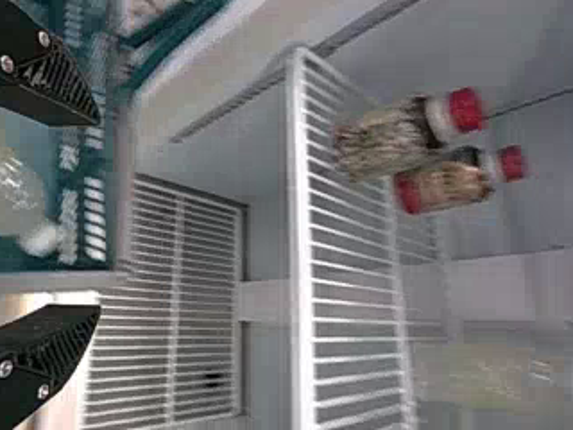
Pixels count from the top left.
### I'm curious how wide the bottle at 401,133 is. Use inches. Digits only.
2.2

### Tell me the distance from the camera to the bottle at 401,133. Use inches. Digits only.
13.4

